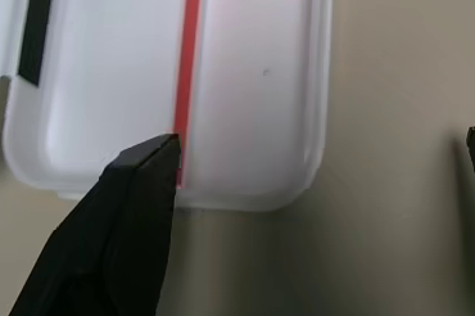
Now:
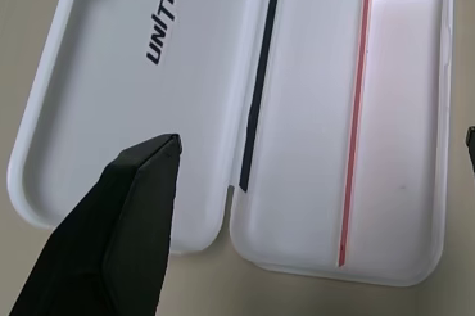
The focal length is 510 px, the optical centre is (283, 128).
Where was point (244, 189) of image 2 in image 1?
[33, 83]
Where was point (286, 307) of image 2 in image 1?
hidden
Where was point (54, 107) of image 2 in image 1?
out of view
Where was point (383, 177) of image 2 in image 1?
[239, 58]
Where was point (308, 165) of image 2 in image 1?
[131, 43]
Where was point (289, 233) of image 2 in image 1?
[103, 143]
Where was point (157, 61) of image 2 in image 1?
out of view
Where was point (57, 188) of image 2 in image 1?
out of view
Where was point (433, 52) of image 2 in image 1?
out of view
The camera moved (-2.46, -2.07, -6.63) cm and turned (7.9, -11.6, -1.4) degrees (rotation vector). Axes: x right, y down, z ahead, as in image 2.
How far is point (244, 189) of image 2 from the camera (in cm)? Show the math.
In image 1: (33, 83)
Lens distortion: small
With the camera's turn undone = (33, 83) rotated by (-7.9, 11.6, 1.4) degrees = (152, 150)
Parallax in x = 152 - 244 = -92 px
Pixels from centre = 152 - 283 = -131 px
Depth = (focal length * move right - pixels from centre * move ahead) / parallax = (510 * (-2.46) - (-131) * (-6.63)) / (-92) = (-1254.6 - 868.53) / (-92) = -2123.13 / (-92) = 23.1 cm
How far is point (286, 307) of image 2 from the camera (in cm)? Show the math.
In image 1: hidden, so can't triangulate
Depth ~ 20.8 cm
